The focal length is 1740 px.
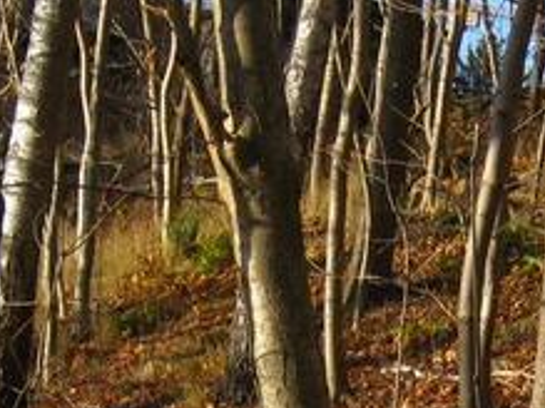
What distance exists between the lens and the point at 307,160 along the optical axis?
14.4 meters

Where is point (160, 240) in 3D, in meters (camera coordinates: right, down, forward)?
(-1.03, 0.33, 16.49)

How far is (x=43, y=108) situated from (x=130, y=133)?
12.4 meters

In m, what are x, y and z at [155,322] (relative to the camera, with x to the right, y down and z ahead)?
(-0.96, 0.98, 14.79)

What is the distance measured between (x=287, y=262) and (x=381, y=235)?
30.0 ft

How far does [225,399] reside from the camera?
11.9m

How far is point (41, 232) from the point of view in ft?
29.7

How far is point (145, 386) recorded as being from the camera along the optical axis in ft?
42.7

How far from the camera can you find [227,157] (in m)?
4.16

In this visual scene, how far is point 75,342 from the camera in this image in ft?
47.2

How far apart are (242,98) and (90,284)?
34.9 feet

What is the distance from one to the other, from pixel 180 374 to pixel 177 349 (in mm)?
729

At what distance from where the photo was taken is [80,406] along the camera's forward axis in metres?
12.7

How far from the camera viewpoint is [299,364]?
4238 mm

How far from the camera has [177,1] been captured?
12.8ft

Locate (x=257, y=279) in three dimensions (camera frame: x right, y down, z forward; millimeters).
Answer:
(-31, 179, 4172)

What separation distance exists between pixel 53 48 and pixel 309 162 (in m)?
5.59
